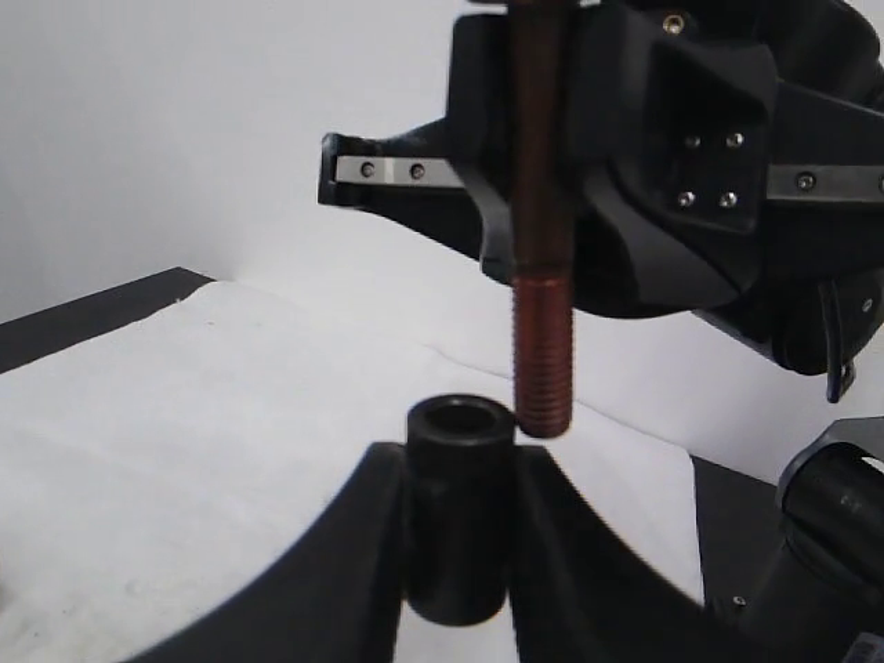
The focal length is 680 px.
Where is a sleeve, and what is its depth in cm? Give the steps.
Pixel: (456, 510)
Edge pixels: (460, 394), (462, 626)
Size in the image = √((462 − 460)² + (626 − 394)²) = 232 px
True size ≈ 3.6 cm
Distance from the camera = focal length × true size / size in the image = 680 × 3.6 / 232 = 10.6 cm
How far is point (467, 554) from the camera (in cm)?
10.4
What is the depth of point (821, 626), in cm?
43.4
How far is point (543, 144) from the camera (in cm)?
8.8
